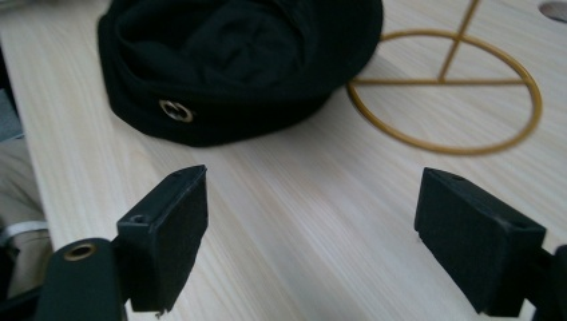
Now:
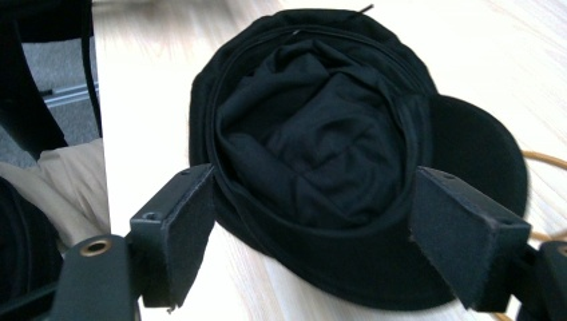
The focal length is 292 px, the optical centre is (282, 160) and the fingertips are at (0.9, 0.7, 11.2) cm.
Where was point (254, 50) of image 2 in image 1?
out of view
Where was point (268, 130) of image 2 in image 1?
[176, 44]
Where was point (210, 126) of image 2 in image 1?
[115, 39]
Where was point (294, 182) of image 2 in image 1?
[202, 70]
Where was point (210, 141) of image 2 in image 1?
[115, 50]
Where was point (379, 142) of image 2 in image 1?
[273, 31]
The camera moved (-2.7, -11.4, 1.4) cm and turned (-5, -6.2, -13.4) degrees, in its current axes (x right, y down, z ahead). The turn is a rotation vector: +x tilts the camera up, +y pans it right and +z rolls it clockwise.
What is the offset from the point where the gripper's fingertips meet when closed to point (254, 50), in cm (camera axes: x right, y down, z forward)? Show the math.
Match in image 1: out of view, so can't triangulate
Depth by eye ≈ 26.1 cm
Right of the camera = (x - centre x) × depth / focal length = (254 - 282) × 26.1 / 292 = -2.5 cm
Down from the camera = (y - centre y) × depth / focal length = (50 - 160) × 26.1 / 292 = -9.8 cm
From the fingertips = (right, down, depth) - fingertips = (-2.5, -9.8, 26.1) - (0.9, 0.7, 11.2) = (-3.4, -10.5, 14.9) cm
Would closing now pinch that exact spot? no
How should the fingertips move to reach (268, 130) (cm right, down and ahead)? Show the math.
Match in image 1: (176, 44)
Lens distortion: small
Corrected for the turn = (176, 44) rotated by (5, 6.2, 13.4) degrees = (239, -1)
Shift in y = -1 - 130 = -131 px
Pixels from centre = -1 - 160 = -161 px
Depth = (focal length × move down - pixels from centre × move ahead) / shift = (292 × (-11.4) - (-161) × 1.4) / (-131) = (-3328.8 - (-225.4)) / (-131) = -3103.4 / (-131) = 23.7 cm
Right of the camera = (x - centre x) × depth / focal length = (268 - 282) × 23.7 / 292 = -1.1 cm
Down from the camera = (y - centre y) × depth / focal length = (130 - 160) × 23.7 / 292 = -2.4 cm
From the fingertips = (right, down, depth) - fingertips = (-1.1, -2.4, 23.7) - (0.9, 0.7, 11.2) = (-2.0, -3.1, 12.5) cm
Would closing now pinch that exact spot? no
